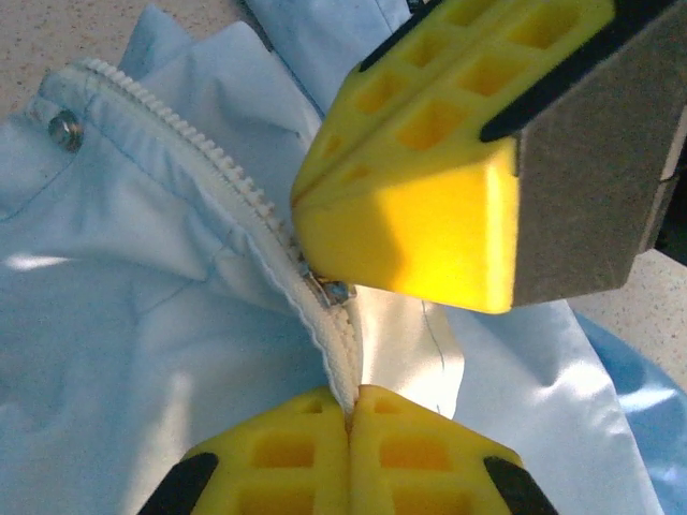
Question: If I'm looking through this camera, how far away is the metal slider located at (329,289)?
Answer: The camera is 3.4 inches from the metal slider located at (329,289).

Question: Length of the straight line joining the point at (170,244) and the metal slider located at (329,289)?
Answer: Best guess: 1.6 inches.

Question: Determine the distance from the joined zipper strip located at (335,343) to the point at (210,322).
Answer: Straight line: 1.6 inches.

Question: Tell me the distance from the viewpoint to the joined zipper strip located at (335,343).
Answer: Estimated at 3.2 inches.

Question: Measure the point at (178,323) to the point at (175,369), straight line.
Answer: ~0.5 inches

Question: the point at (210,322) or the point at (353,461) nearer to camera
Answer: The point at (353,461).

